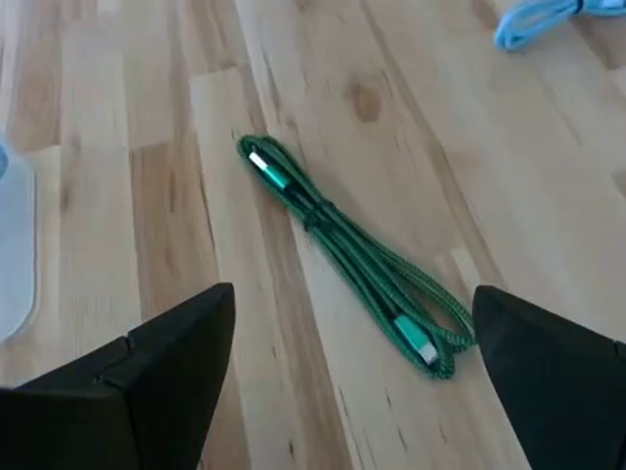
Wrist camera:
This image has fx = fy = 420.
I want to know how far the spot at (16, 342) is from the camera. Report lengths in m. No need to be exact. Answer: 0.22 m
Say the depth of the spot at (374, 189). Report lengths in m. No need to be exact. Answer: 0.25 m
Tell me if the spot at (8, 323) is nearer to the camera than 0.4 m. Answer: yes
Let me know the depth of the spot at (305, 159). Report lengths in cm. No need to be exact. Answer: 26 cm
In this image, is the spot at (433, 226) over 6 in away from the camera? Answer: yes
